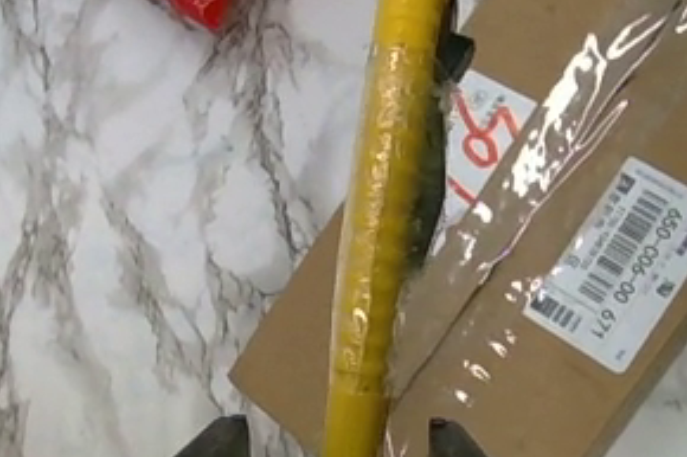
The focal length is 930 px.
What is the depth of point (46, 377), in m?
0.550
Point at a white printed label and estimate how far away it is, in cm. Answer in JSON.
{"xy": [645, 235], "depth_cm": 36.1}
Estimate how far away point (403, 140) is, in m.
0.123
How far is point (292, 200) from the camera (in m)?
0.515
